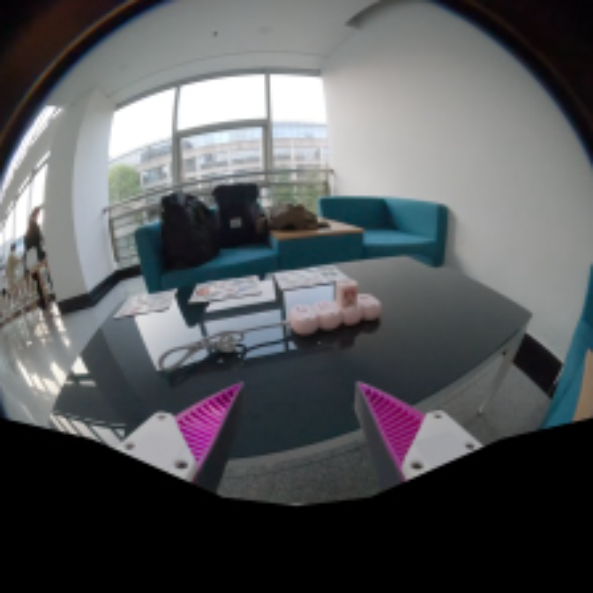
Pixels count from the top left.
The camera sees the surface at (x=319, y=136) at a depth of 276.8 centimeters.
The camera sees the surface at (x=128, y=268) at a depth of 267.2 centimeters.
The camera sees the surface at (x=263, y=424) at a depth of 25.8 centimeters.
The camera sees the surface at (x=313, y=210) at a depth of 317.3 centimeters.
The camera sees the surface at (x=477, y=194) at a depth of 94.8 centimeters.
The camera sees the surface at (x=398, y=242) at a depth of 128.4 centimeters.
